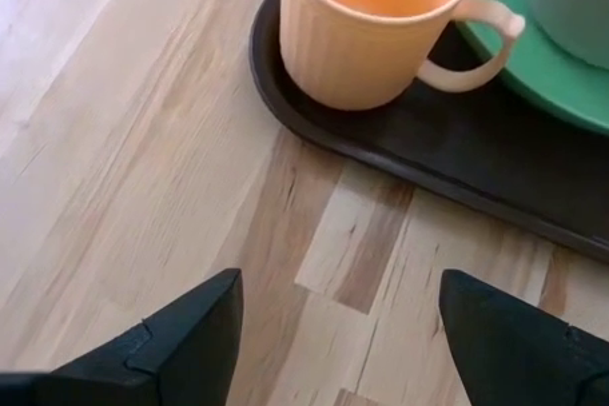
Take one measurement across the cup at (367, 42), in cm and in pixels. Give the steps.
Physical span ≈ 11.5 cm
Edge pixels: (281, 42), (513, 42)
Apparent span = 513 − 281 = 232 px
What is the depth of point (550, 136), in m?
0.27
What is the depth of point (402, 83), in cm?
23.4
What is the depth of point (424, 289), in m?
0.24
